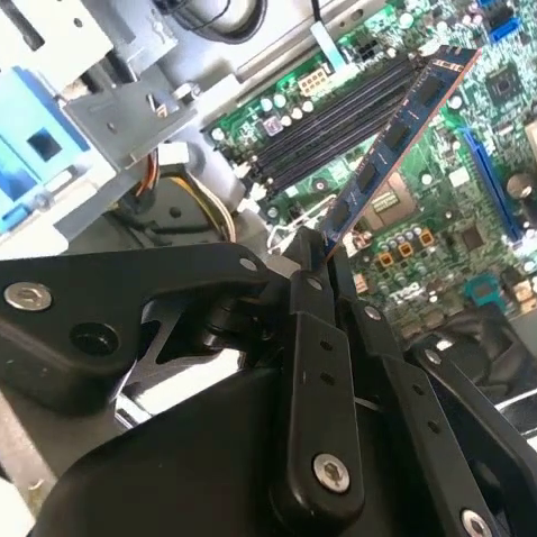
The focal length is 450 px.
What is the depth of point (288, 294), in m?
0.108
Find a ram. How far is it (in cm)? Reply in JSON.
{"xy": [404, 123], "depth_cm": 14.2}
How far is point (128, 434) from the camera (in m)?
0.063
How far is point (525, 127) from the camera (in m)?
0.322
